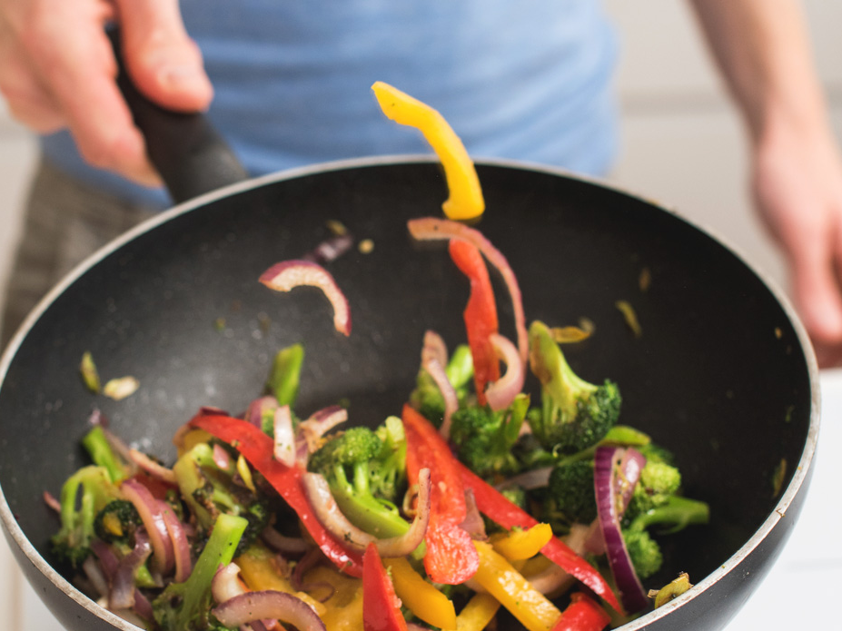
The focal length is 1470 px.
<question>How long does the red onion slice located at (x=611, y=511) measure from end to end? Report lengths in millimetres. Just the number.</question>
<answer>57</answer>
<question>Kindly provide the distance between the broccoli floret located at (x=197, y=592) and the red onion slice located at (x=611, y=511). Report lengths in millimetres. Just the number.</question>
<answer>142</answer>
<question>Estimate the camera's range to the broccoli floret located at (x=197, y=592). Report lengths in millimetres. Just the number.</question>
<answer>484</answer>
